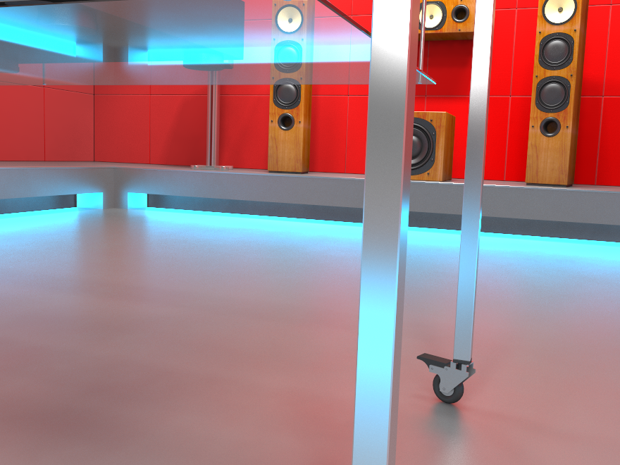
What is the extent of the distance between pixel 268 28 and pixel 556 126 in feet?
9.46

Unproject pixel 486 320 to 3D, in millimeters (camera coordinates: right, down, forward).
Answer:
(410, 204, 1448)

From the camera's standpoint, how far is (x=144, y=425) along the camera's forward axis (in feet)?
2.75

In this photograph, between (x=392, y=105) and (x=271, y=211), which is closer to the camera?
(x=392, y=105)

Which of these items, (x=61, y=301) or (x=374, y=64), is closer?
(x=374, y=64)

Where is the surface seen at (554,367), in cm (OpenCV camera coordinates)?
(44, 24, 113)

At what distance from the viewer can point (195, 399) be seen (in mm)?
931

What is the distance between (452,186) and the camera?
10.0 ft

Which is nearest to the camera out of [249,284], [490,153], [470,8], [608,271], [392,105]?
[392,105]

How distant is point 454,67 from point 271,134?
119cm

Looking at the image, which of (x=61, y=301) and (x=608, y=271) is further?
(x=608, y=271)

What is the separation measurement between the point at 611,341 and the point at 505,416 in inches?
21.0

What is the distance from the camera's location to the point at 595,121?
351 centimetres

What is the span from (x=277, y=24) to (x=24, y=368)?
0.79 m

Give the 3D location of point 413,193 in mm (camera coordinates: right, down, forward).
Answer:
(518, -196, 3127)

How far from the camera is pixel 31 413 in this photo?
2.83ft

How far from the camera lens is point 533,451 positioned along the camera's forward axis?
801mm

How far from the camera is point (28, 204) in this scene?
11.2 feet

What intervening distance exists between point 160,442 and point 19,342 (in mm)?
517

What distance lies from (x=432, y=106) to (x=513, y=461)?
327 cm

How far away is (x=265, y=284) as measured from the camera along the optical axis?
68.8 inches

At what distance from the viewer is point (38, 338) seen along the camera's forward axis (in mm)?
1197

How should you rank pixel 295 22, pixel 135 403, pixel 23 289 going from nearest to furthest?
pixel 295 22, pixel 135 403, pixel 23 289
